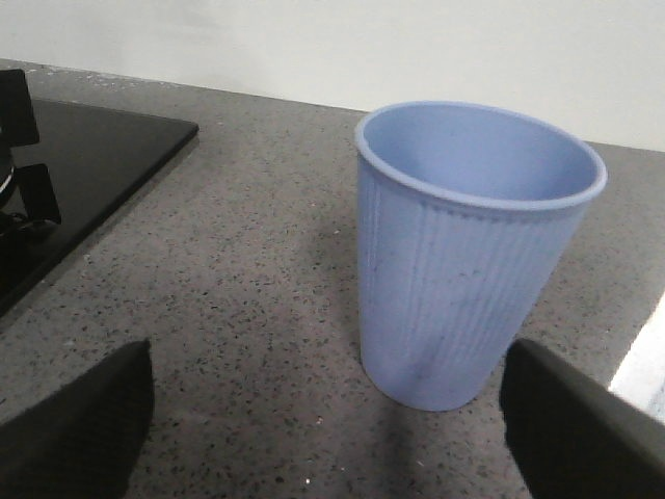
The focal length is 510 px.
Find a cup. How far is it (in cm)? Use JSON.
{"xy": [444, 244], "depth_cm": 15.2}
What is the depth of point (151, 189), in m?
0.337
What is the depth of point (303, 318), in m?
0.248
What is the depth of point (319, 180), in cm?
37.1
